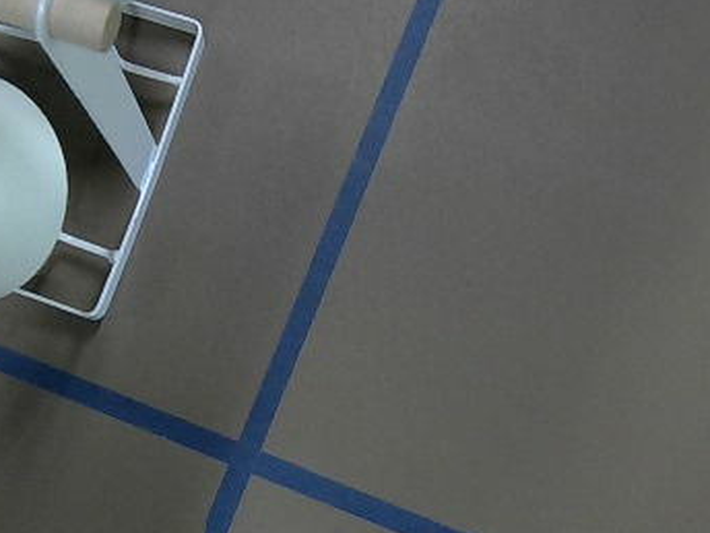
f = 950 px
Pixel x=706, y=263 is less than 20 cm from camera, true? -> nope
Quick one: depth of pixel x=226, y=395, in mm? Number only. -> 386
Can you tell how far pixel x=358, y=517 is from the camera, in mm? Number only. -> 383
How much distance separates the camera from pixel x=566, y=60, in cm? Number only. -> 41.5
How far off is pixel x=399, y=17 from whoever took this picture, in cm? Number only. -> 41.2
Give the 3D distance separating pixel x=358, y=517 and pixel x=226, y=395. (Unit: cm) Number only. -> 7.2
